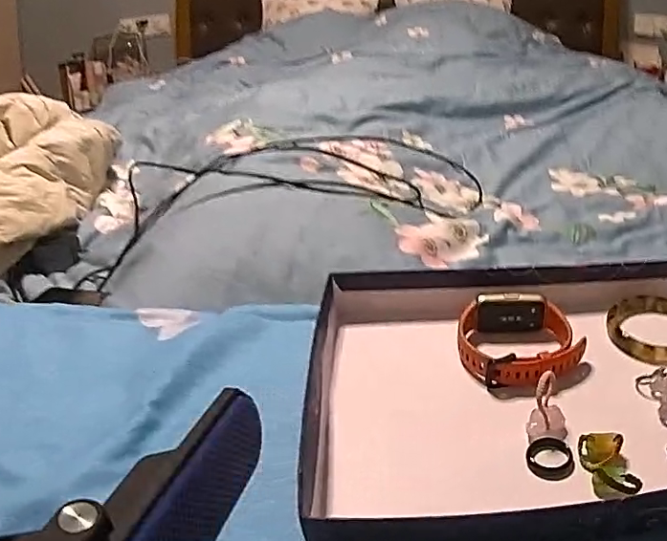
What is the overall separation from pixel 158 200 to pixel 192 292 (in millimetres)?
288

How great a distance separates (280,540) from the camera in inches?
9.30

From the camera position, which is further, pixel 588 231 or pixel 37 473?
pixel 588 231

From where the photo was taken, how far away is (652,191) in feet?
2.712

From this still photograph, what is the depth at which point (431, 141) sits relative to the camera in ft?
3.326

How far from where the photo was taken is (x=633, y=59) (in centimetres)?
211.2

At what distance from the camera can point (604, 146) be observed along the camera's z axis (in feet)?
3.330

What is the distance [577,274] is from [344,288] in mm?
150

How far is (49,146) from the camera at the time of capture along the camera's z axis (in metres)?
0.818

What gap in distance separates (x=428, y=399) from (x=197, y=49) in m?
2.285

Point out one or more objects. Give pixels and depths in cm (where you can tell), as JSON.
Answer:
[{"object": "dark blue shallow box", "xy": [494, 528], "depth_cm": 20.6}, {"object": "green-yellow ring", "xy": [606, 458]}, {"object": "pink charm", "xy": [544, 413], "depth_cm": 26.8}, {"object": "amber bangle", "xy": [654, 327]}, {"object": "orange smartwatch", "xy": [518, 338], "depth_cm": 34.2}, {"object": "blue flower-print cloth", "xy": [63, 418], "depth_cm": 30.5}]

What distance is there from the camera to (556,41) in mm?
1914

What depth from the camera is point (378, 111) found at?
1.058 metres

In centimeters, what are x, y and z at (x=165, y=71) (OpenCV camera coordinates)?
(-79.0, -84.9, 245.8)

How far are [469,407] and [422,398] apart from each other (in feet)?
0.084

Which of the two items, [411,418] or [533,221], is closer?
[411,418]

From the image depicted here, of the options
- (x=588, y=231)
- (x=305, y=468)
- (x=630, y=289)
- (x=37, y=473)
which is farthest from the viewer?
(x=588, y=231)

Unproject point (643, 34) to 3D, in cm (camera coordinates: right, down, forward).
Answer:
(125.4, -99.3, 206.4)
